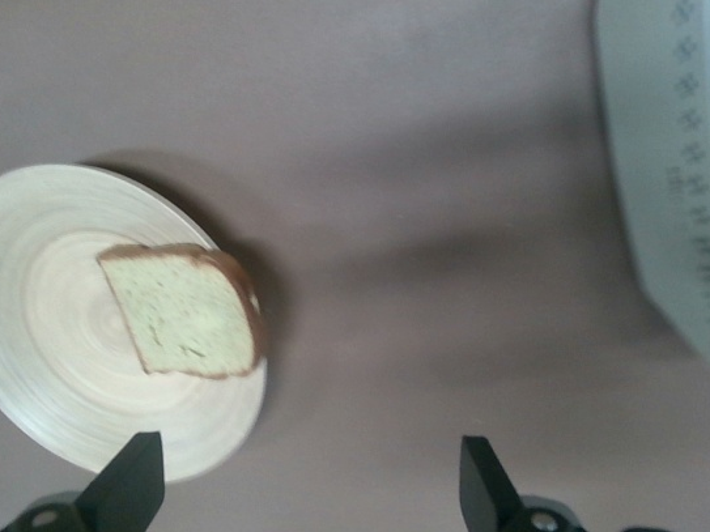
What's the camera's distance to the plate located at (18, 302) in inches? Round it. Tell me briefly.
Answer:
18 inches.
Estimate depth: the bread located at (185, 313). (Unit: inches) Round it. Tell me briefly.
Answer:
Depth: 16 inches.
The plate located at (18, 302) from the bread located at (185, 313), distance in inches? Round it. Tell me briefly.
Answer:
Around 8 inches, point to point.
